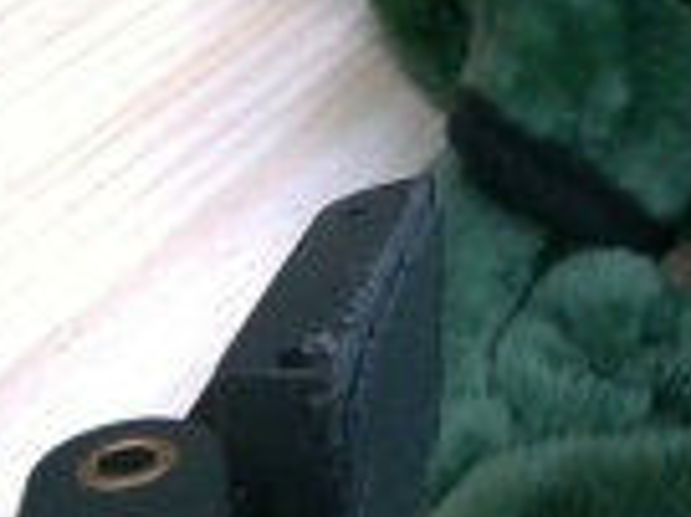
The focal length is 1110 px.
* **pixel (171, 104) distance from lens (millimetres):** 231
* **camera-to-pixel (483, 145) distance (millimetres):** 171
* **measured depth of pixel (325, 140) (millimetres):** 228
* **deeper object, pixel (319, 442) vs pixel (667, 325):** pixel (667, 325)
* **camera depth of pixel (488, 23) (millimetres):** 170
* **pixel (125, 442) camera depth (millimetres):** 73
* **pixel (125, 442) to pixel (483, 145) straight line (millimetres):** 107
